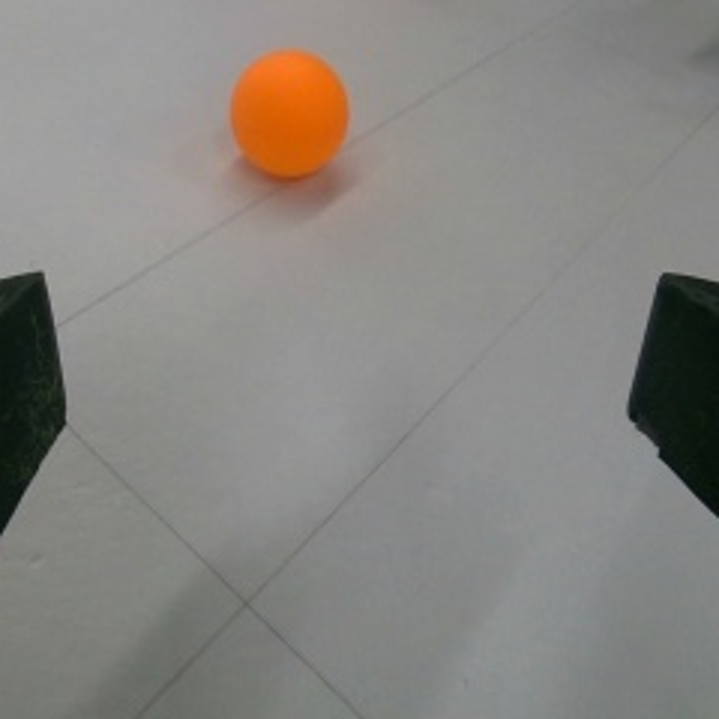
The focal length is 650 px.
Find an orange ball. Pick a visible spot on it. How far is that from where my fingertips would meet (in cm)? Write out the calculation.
Where the fingertips would meet: at (333, 331), depth ≈ 10.8 cm
Orange ball: at (289, 106), depth ≈ 20.3 cm
Ahead = object depth - fingertip depth = 20.3 - 10.8 = 9.5 cm
Right of the fingertips ≈ -1.0 cm
Down from the fingertips ≈ -7.4 cm
Distance = √(ahead² + right² + down²) = √(9.5² + (-1.0)² + (-7.4)²) = 12.1 cm
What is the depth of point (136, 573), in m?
0.141
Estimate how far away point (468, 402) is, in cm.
17.7
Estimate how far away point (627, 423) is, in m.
0.176
